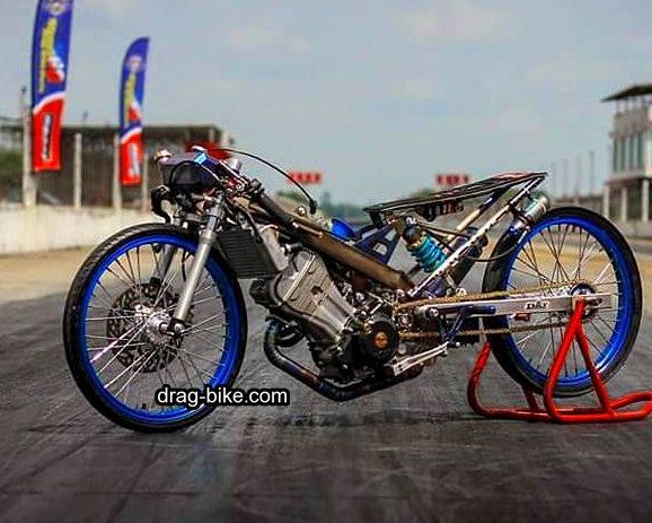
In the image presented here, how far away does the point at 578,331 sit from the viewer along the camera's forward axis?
6433 mm

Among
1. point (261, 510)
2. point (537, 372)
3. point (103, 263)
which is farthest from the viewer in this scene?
point (537, 372)

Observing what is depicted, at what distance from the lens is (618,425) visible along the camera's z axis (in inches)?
248

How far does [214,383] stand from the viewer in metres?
6.01

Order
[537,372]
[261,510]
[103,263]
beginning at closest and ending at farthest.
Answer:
[261,510] → [103,263] → [537,372]

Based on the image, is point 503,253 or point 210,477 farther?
point 503,253

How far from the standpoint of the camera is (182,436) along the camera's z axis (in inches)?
229

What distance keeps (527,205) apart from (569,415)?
1.14 metres

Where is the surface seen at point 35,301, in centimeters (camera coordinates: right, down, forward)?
(-360, 49, 1510)

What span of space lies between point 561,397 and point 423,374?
1665mm

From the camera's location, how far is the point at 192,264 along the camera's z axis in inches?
229

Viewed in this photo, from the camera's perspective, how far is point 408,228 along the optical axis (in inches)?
244

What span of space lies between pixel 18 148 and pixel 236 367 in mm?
24483

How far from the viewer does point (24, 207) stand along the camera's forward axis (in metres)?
29.7

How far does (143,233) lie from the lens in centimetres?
567

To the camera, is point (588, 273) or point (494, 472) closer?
point (494, 472)

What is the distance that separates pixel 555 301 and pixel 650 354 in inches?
131

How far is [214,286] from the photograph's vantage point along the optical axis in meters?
5.96

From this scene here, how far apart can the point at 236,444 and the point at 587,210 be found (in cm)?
249

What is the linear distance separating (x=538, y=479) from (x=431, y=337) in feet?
4.33

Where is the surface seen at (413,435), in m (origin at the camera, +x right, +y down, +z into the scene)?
(0.42, 0.84, 5.90)

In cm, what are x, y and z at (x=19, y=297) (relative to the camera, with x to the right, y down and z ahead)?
(-393, 46, 1564)
